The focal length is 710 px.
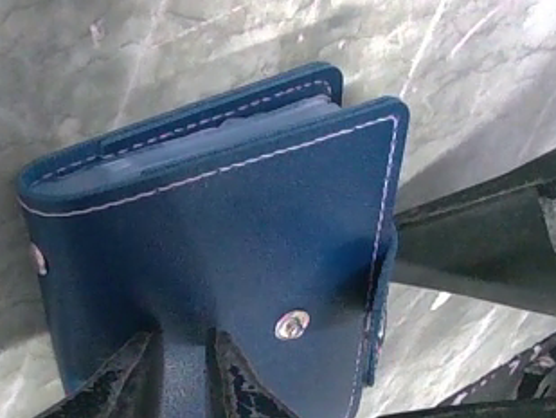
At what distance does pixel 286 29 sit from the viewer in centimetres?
14.7

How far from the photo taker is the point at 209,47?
136mm

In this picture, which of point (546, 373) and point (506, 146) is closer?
point (506, 146)

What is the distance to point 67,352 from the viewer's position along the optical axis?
0.443ft

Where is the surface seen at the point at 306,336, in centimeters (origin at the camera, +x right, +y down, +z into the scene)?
(0.7, 3.0, 16.9)

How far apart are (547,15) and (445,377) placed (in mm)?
156

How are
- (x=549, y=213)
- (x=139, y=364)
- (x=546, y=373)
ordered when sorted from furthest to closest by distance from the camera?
1. (x=546, y=373)
2. (x=549, y=213)
3. (x=139, y=364)

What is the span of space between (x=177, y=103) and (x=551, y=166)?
0.310 feet

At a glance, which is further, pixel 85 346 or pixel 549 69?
pixel 549 69

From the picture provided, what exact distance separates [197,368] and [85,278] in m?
0.042

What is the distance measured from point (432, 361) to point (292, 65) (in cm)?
17.0

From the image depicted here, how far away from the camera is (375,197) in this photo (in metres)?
0.154

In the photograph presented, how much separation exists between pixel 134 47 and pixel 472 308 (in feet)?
0.648

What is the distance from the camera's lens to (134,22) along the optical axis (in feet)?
0.401

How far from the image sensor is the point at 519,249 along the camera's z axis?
7.36 inches

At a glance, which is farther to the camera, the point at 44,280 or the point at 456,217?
the point at 456,217

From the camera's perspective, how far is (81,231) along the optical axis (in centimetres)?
11.8

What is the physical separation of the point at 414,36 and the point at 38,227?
0.102m

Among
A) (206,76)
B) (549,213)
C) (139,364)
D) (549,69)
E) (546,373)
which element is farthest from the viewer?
(546,373)

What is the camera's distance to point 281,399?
177 millimetres

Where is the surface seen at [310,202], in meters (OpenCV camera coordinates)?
(0.006, -0.001, 0.145)

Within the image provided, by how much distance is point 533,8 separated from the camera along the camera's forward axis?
0.658 ft

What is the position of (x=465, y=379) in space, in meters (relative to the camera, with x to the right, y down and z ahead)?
(0.082, 0.075, 0.316)
